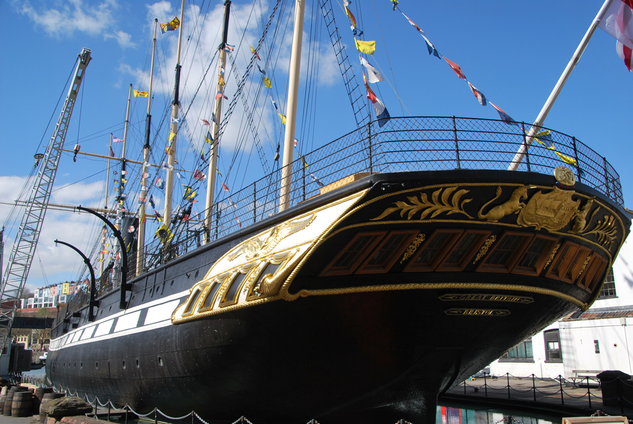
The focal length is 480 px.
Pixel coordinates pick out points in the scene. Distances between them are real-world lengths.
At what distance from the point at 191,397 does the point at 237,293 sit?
3283mm

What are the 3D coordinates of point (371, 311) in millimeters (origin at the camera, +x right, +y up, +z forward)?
(818, -1493, 7129)

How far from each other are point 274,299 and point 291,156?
14.4 ft

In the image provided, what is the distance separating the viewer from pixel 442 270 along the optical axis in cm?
698

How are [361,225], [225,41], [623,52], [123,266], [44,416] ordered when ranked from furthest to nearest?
[225,41]
[123,266]
[44,416]
[623,52]
[361,225]

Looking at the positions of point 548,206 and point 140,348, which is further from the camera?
point 140,348

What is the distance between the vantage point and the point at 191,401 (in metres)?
9.52

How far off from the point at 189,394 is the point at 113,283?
8.52 meters

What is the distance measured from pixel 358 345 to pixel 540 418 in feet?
22.3

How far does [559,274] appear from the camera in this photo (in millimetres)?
7645

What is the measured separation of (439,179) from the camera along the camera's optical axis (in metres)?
6.29

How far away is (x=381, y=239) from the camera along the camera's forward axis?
6691 mm

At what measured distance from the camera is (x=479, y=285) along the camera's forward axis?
23.5ft

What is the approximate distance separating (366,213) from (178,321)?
4714mm

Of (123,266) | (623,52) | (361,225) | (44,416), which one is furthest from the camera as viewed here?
(123,266)

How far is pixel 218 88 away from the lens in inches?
619

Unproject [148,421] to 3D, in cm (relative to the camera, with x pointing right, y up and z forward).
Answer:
(-411, -511, 1163)

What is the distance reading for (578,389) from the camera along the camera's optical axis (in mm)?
15422

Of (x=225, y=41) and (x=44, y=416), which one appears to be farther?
(x=225, y=41)

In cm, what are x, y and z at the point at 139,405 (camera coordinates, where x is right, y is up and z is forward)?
(-437, -478, 1174)

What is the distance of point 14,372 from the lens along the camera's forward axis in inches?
1163

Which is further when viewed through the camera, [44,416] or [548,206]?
[44,416]

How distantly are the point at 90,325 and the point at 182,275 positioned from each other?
7.86 meters
